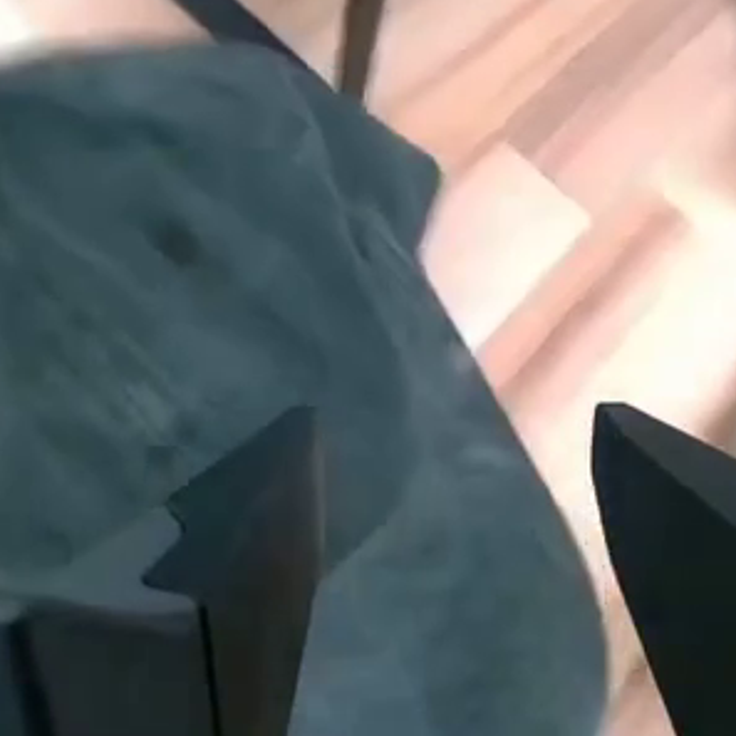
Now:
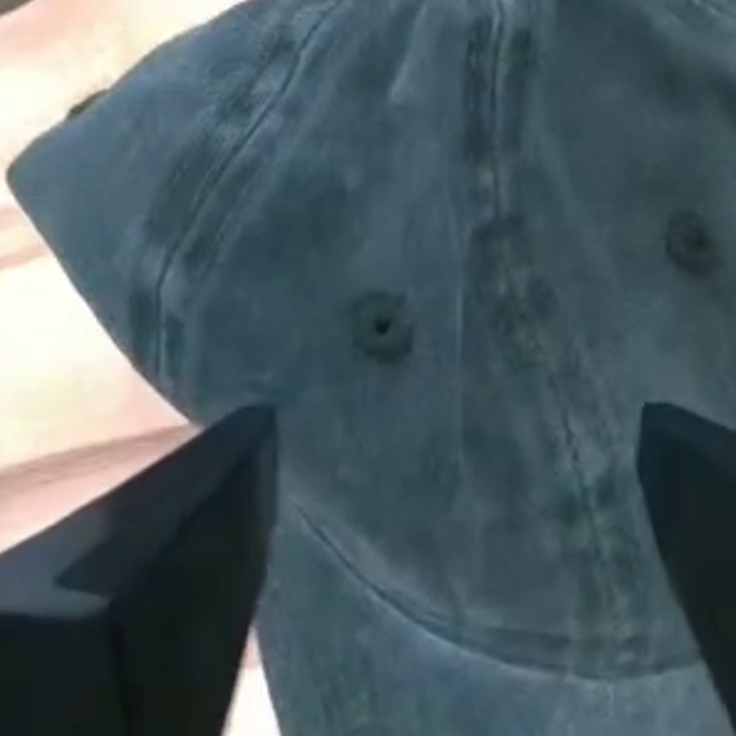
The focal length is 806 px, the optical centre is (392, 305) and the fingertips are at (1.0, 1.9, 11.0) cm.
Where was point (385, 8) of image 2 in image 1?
out of view
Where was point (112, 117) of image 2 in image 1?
out of view
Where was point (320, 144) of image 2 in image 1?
out of view
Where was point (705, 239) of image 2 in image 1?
[178, 231]
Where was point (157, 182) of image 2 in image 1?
out of view
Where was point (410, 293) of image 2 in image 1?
out of view
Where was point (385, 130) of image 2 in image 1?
out of view
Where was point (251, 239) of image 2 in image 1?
out of view
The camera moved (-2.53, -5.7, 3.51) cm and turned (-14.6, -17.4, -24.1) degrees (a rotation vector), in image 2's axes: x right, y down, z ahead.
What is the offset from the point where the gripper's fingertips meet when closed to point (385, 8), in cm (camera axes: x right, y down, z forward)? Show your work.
Same point in image 1: out of view, so can't triangulate
Estimated depth ≈ 11.3 cm
Right of the camera = (x − centre x) × depth / focal length = (385 − 392) × 11.3 / 806 = -0.1 cm
Down from the camera = (y − centre y) × depth / focal length = (8 − 305) × 11.3 / 806 = -4.2 cm
From the fingertips = (right, down, depth) − fingertips = (-0.1, -4.2, 11.3) − (1.0, 1.9, 11.0) = (-1.1, -6.1, 0.3) cm
Would closing now pinch that exact spot? no
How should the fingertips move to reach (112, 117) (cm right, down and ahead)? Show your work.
Same point in image 1: out of view, so can't triangulate
Estimated depth ≈ 11.5 cm
Right of the camera = (x − centre x) × depth / focal length = (112 − 392) × 11.5 / 806 = -4.0 cm
Down from the camera = (y − centre y) × depth / focal length = (117 − 305) × 11.5 / 806 = -2.7 cm
From the fingertips = (right, down, depth) − fingertips = (-4.0, -2.7, 11.5) − (1.0, 1.9, 11.0) = (-5.0, -4.6, 0.5) cm
Would closing now pinch that exact spot? no
